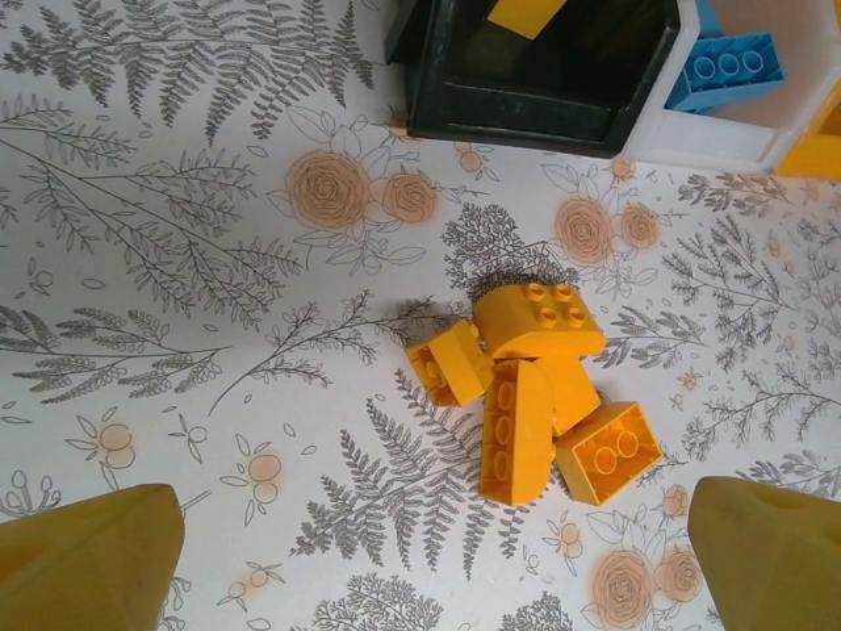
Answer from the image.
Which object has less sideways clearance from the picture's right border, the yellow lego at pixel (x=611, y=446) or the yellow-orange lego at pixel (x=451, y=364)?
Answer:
The yellow lego.
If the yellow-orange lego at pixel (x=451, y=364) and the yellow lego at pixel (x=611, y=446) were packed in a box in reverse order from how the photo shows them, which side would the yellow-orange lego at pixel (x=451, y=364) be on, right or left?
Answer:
Right.
